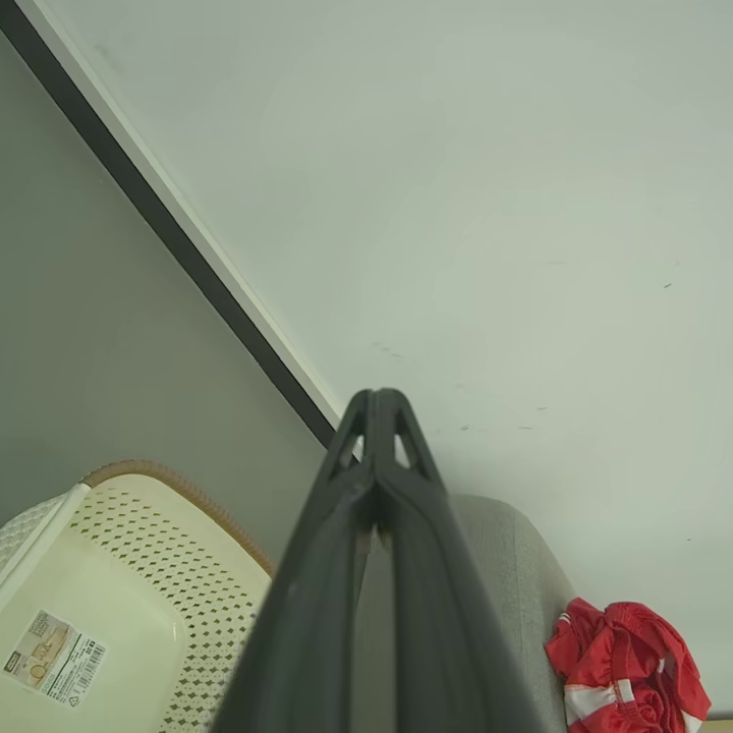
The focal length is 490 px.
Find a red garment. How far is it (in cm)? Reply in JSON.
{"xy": [617, 650], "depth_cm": 57.9}
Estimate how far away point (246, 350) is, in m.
0.78
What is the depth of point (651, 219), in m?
0.56
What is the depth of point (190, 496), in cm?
41.8
